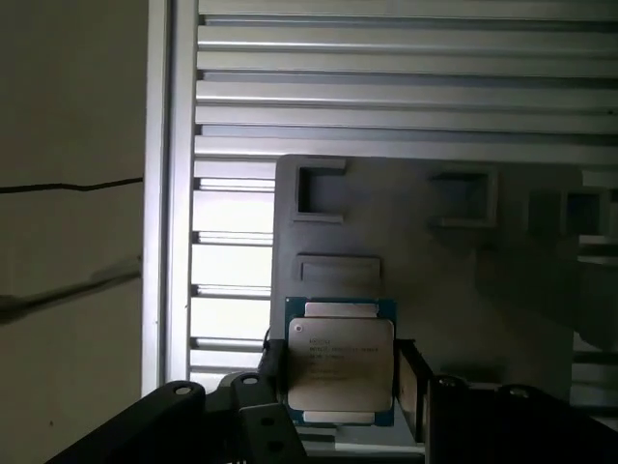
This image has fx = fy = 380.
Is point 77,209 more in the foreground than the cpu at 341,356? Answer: no
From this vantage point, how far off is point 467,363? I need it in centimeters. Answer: about 27.3 centimeters
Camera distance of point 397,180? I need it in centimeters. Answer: about 27.1 centimeters
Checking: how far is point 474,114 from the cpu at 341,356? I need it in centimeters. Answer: about 20.9 centimeters
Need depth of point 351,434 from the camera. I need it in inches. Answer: about 11.0 inches
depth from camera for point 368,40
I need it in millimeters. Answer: about 274 millimeters
